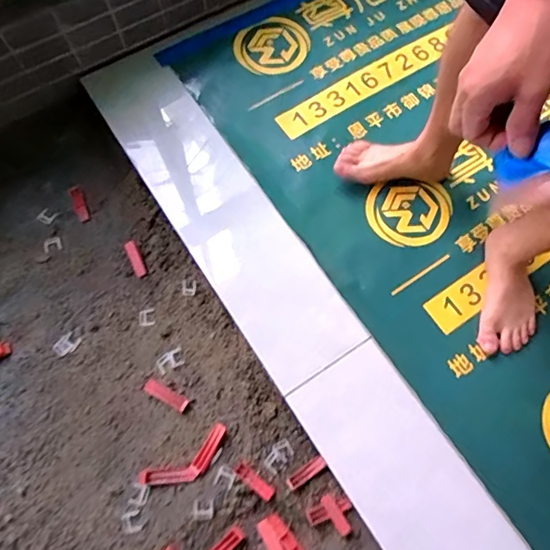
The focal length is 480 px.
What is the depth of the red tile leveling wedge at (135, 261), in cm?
94.6
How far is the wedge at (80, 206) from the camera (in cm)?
99.9
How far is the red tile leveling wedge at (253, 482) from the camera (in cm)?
81.8
